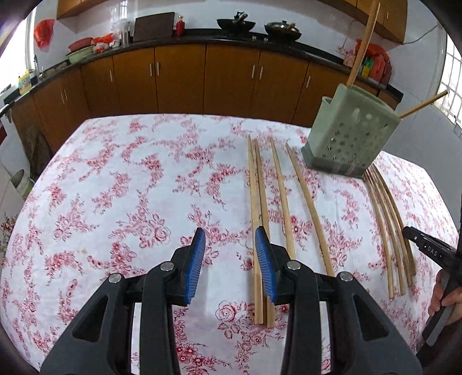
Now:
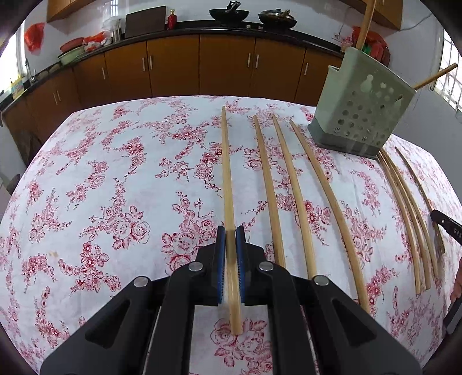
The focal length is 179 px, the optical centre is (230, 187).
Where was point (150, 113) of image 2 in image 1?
[164, 131]
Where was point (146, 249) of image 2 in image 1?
[168, 248]
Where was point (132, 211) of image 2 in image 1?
[155, 219]
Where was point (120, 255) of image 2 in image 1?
[146, 253]
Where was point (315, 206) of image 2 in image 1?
[299, 220]
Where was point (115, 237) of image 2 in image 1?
[141, 238]
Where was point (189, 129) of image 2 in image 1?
[200, 149]
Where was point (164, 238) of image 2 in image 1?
[181, 240]
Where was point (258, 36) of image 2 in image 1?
[263, 48]
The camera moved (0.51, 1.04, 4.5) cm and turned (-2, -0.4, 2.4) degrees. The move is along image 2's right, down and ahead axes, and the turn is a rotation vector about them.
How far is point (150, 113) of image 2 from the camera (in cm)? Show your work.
Match in image 1: (164, 131)
Lens distortion: too large to triangulate
Depth: about 23.2 cm
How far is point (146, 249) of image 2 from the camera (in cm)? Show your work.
Match in image 1: (168, 248)
Lens distortion: too large to triangulate
Depth: about 11.5 cm
